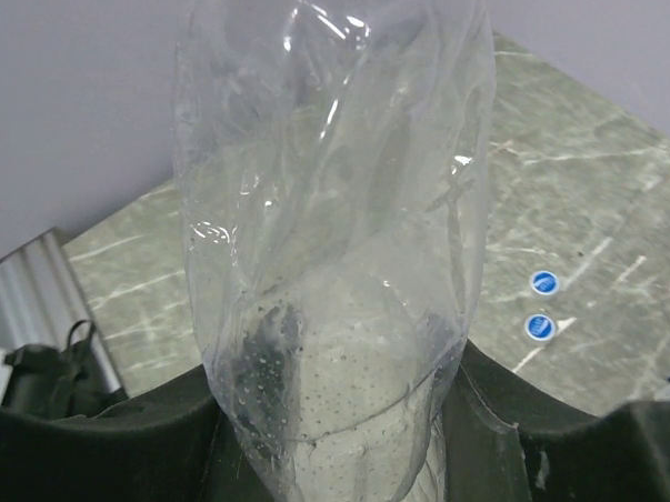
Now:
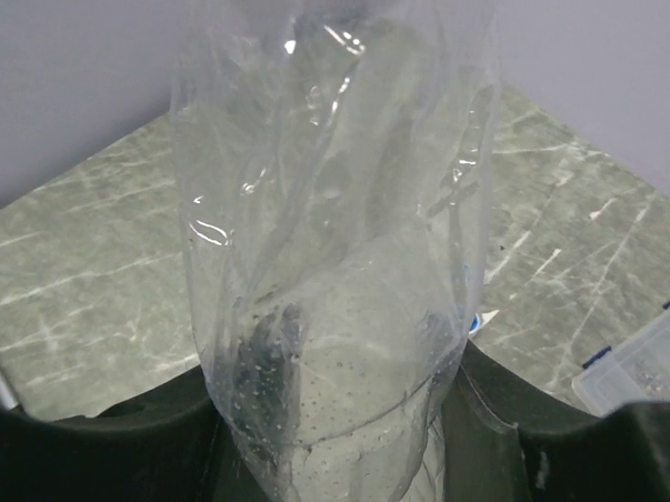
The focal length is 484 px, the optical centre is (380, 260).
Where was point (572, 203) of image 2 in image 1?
[659, 209]
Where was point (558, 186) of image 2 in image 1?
[643, 190]
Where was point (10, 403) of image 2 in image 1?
[114, 385]
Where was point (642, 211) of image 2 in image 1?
out of view
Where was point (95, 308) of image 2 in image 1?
[186, 303]
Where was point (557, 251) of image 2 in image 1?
[641, 258]
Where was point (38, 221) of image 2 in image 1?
[143, 224]
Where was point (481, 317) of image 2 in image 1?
[556, 324]
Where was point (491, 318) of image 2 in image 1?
[567, 325]
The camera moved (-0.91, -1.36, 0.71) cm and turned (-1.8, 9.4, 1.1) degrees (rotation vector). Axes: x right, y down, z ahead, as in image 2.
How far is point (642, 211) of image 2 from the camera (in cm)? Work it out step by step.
In image 1: out of view, so can't triangulate
Estimated depth ≈ 59.2 cm
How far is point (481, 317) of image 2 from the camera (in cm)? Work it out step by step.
In image 1: (556, 324)
Lens distortion: small
With the camera's turn undone = (556, 324) rotated by (1.8, -9.4, -1.1) degrees = (471, 304)
Shift in y = 304 - 317 = -13 px
Pixels from centre = 304 - 260 = 44 px
Depth = (focal length × move down - pixels from centre × move ahead) / shift = (484 × (-1.36) - 44 × 0.71) / (-13) = (-658.24 - 31.24) / (-13) = -689.48 / (-13) = 53.0 cm
